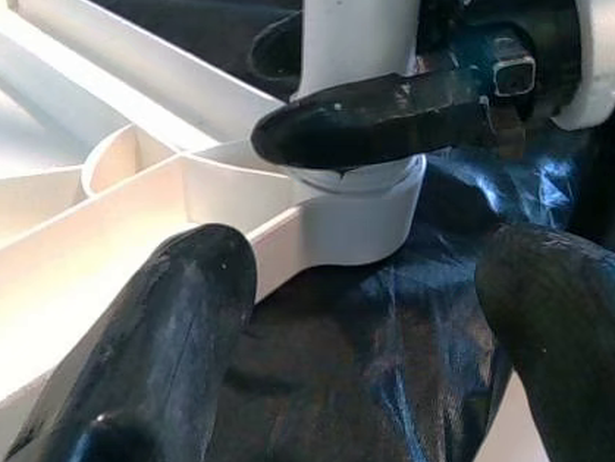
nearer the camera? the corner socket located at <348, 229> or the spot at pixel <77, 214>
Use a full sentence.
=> Depth-wise, of the corner socket located at <348, 229> and the spot at pixel <77, 214>, the nearer is the spot at pixel <77, 214>.
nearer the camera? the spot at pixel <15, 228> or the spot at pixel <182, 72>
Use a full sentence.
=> Depth-wise, of the spot at pixel <15, 228> and the spot at pixel <182, 72>, the nearer is the spot at pixel <15, 228>.
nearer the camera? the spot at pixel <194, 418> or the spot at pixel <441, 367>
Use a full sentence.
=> Depth-wise, of the spot at pixel <194, 418> and the spot at pixel <441, 367>, the nearer is the spot at pixel <194, 418>.
